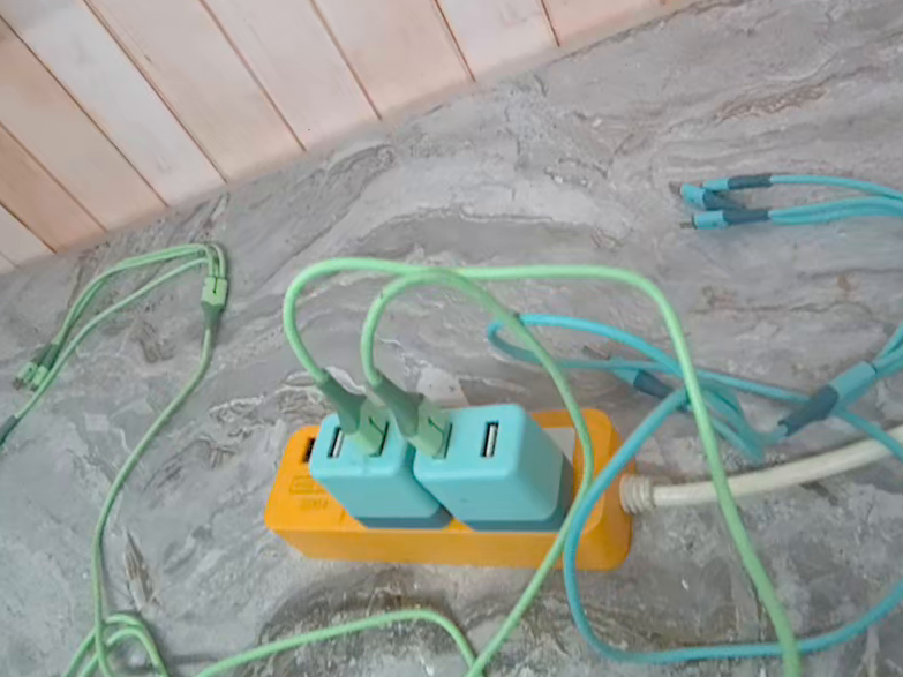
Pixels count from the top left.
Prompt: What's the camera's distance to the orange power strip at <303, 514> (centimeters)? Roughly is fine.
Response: The depth is 34 centimeters.

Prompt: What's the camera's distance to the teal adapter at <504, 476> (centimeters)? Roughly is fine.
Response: The depth is 25 centimeters.

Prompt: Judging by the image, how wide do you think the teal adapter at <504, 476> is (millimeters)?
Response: Probably around 51 millimeters.

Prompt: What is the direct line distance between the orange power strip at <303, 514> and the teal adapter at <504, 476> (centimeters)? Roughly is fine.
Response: It comes to 13 centimeters.

